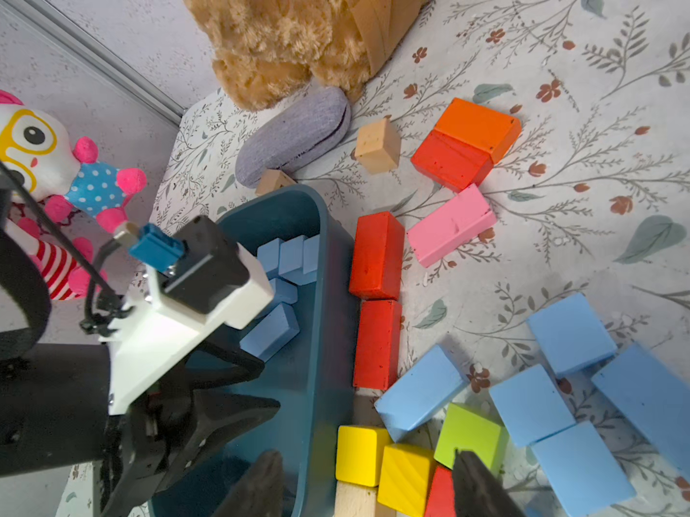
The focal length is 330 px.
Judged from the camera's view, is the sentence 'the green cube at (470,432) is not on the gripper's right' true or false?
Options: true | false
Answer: false
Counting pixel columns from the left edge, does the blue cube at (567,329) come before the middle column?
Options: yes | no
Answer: no
